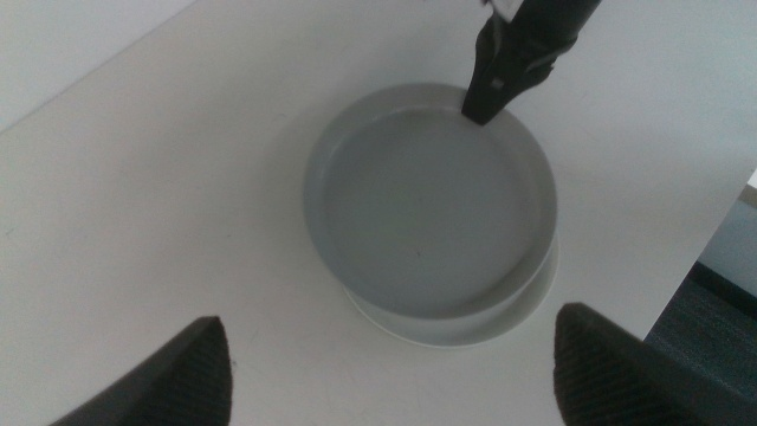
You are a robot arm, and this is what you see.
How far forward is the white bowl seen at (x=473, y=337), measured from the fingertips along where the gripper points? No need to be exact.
25 centimetres.
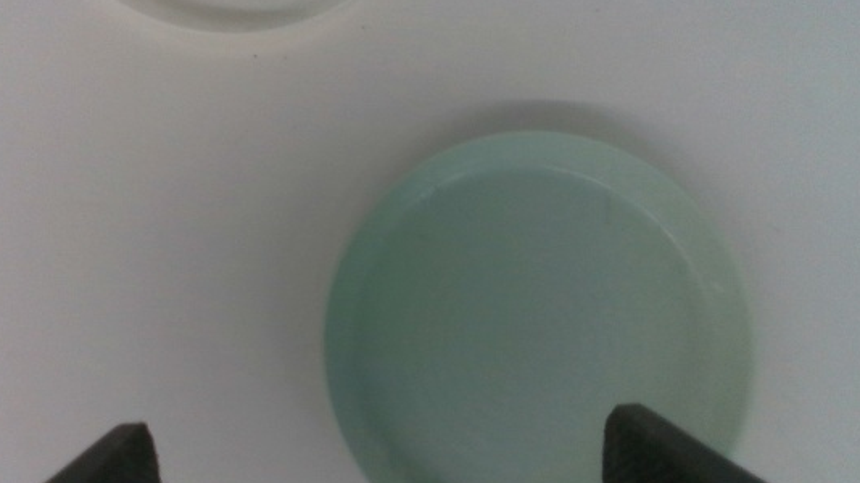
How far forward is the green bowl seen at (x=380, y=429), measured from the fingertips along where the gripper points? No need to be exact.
18 centimetres.
